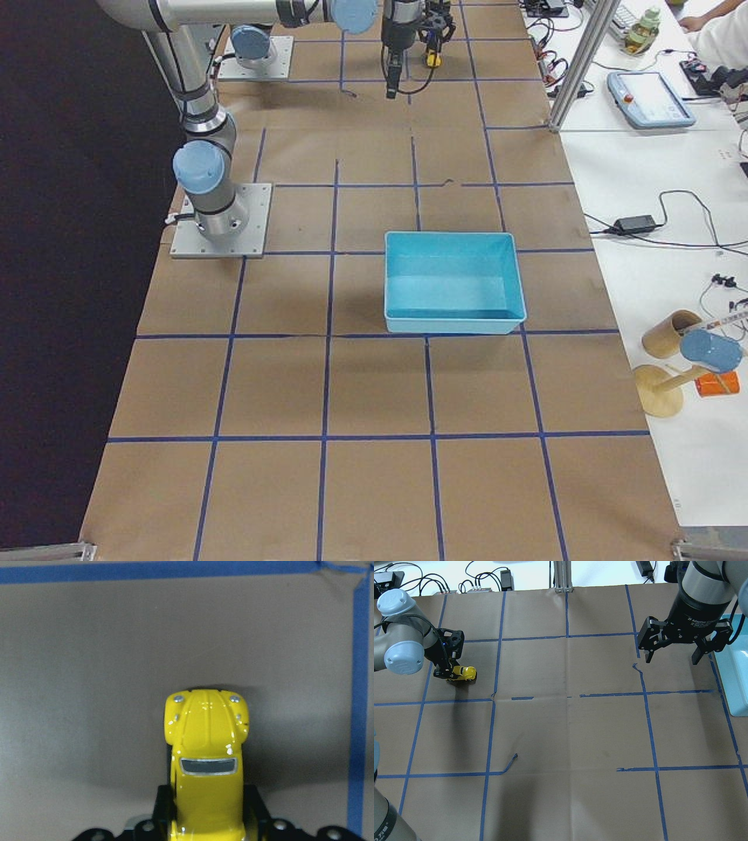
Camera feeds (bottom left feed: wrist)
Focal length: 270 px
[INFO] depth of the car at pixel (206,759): 14.3 cm.
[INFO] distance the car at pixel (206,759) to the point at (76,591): 12.6 cm.
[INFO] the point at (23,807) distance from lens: 17.6 cm.
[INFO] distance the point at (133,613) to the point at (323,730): 14.0 cm.
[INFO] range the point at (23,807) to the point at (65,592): 14.0 cm.
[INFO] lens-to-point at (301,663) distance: 16.8 cm.
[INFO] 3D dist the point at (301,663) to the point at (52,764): 17.0 cm.
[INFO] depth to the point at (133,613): 16.4 cm.
